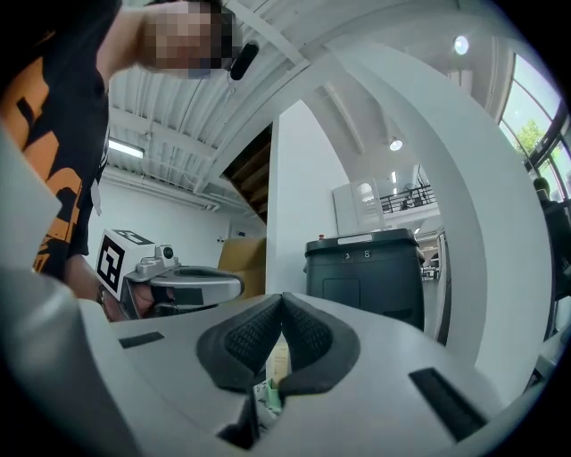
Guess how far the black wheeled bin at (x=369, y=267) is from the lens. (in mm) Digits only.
461

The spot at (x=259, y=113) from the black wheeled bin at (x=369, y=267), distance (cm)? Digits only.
162.4

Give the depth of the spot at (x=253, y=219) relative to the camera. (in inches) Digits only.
163.1

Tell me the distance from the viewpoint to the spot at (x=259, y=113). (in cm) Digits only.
116.0

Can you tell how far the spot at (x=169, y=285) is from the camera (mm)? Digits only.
105

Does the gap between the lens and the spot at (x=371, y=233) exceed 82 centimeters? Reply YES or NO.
NO.

